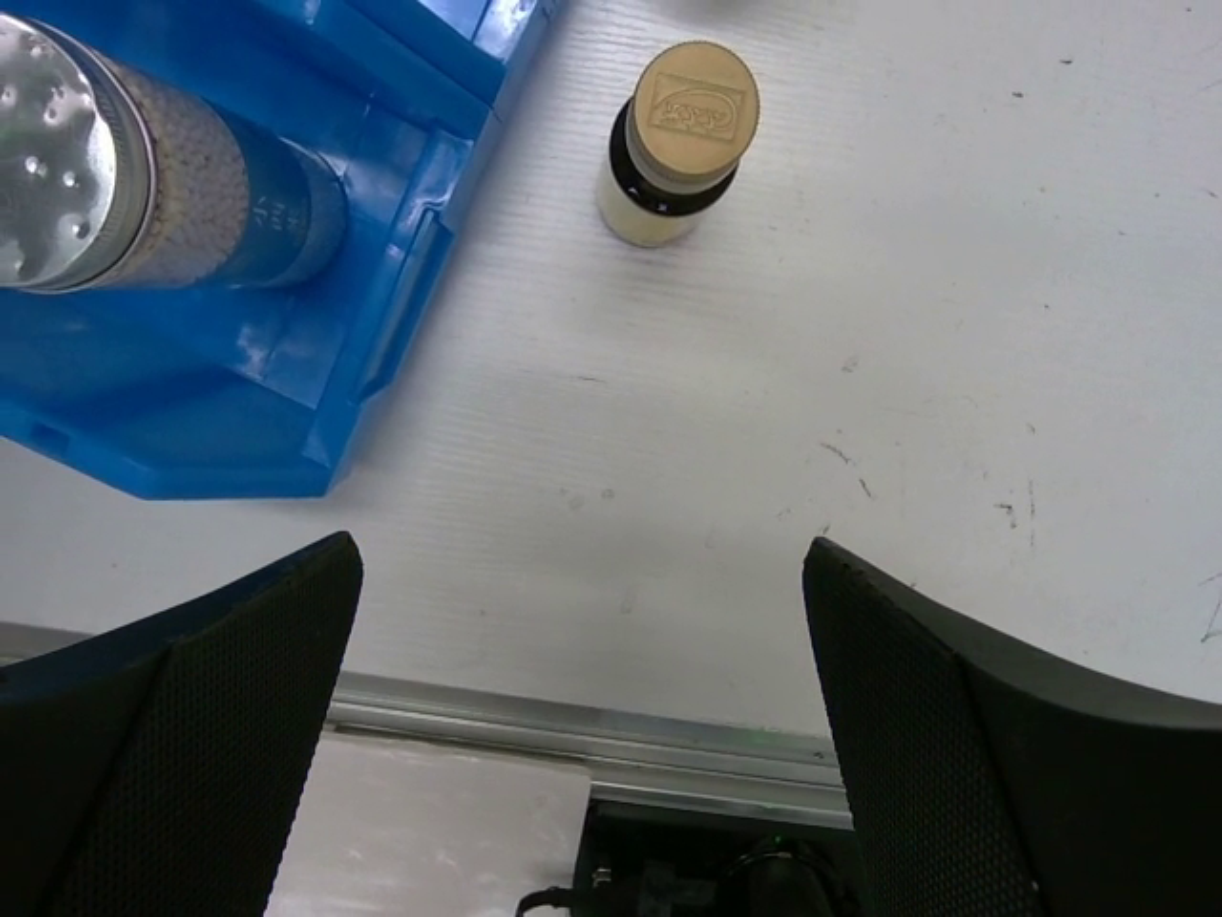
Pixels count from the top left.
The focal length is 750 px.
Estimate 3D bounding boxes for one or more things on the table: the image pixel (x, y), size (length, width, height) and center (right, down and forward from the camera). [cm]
1. small bottle with gold cap: [676, 146], [3.5, 3.1, 15.1], [1.4, -8.7, 23.5] cm

